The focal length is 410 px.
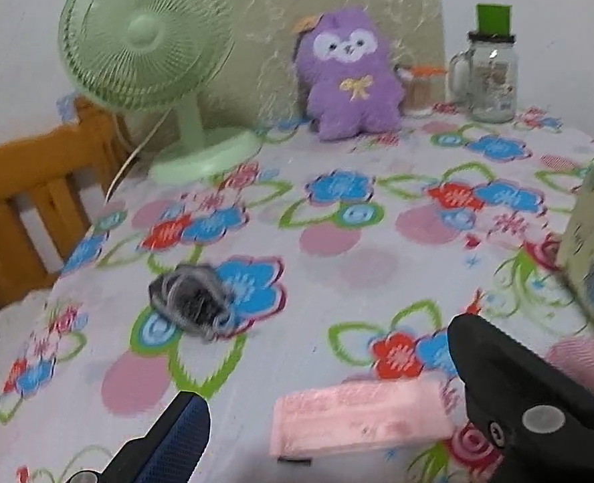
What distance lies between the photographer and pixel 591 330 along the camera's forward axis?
0.213 m

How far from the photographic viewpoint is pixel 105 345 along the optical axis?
0.962ft

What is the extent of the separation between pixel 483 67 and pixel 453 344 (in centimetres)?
55.5

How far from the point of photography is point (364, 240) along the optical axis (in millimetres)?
345

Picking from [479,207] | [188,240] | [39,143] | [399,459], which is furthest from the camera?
[39,143]

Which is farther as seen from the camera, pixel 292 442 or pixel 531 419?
pixel 292 442

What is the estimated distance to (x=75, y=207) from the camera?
2.305ft

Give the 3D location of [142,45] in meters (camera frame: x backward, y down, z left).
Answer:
(-0.394, -0.215, 0.176)

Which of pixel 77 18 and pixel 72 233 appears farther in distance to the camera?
pixel 72 233

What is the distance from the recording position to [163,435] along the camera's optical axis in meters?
0.089

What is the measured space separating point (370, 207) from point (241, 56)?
396 millimetres

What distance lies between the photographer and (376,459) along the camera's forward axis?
0.182 meters

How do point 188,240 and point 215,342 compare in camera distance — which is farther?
point 188,240

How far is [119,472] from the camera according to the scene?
0.245 ft

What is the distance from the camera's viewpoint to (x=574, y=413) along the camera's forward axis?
52mm

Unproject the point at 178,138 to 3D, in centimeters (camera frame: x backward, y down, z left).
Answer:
(-67.7, -17.7, 20.7)

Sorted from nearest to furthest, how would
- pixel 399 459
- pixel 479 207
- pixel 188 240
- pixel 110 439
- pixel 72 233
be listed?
1. pixel 399 459
2. pixel 110 439
3. pixel 479 207
4. pixel 188 240
5. pixel 72 233

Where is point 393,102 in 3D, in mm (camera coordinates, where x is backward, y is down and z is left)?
(-552, -200, -131)

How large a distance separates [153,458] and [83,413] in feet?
0.682

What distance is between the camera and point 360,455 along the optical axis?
7.32 inches

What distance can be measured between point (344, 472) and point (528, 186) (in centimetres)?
34.5

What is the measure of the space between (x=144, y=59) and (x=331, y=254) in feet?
0.998

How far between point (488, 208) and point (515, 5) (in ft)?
1.630
